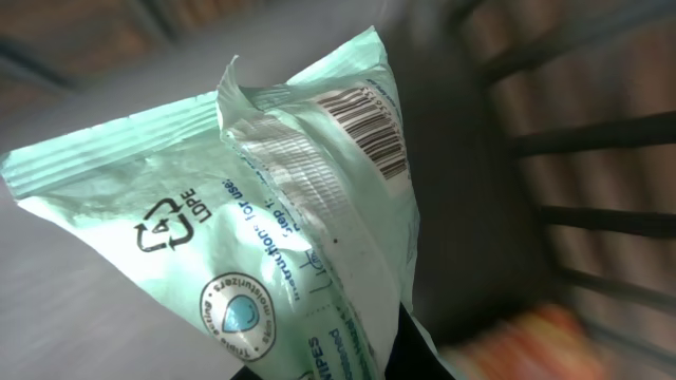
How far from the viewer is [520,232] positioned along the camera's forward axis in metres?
0.17

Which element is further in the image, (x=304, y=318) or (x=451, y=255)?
(x=451, y=255)

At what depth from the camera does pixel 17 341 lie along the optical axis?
13.2 cm

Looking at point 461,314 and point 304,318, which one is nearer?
point 304,318

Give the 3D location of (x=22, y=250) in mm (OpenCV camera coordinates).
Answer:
(-122, 23, 130)

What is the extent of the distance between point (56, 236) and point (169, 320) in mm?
54

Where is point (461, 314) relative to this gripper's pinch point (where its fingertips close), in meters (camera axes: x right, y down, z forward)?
(0.060, 0.027, 0.072)

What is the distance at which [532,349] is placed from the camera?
151mm

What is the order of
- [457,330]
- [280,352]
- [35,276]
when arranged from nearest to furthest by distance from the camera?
[280,352] < [35,276] < [457,330]

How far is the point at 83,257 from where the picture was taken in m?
0.14

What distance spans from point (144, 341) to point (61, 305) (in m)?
0.03

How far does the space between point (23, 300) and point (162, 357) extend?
0.06 metres

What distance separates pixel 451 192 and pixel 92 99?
0.15 m

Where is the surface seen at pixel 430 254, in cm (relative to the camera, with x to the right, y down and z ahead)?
(4.3, 3.1, 16.4)

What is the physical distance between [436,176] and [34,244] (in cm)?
17.0

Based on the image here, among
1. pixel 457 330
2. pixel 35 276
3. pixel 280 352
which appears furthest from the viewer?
pixel 457 330

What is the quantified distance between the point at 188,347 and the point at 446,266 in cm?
12.2

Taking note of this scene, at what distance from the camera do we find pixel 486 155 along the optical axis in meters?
0.17

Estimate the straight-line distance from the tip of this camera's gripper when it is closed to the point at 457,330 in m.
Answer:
0.09

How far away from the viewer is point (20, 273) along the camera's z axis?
5.15 inches

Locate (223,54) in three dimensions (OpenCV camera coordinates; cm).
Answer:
(-4.6, -5.3, 13.4)

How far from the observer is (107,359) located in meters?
0.14

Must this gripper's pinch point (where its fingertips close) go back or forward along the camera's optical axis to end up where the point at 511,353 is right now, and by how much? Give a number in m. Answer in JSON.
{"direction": "forward", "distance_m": 0.055}

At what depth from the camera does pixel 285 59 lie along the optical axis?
0.460ft

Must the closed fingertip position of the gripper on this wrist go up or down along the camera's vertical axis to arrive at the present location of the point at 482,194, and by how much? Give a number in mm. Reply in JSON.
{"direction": "up", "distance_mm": 32}

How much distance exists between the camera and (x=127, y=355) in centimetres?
14.1

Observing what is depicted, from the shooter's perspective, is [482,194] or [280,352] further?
[482,194]
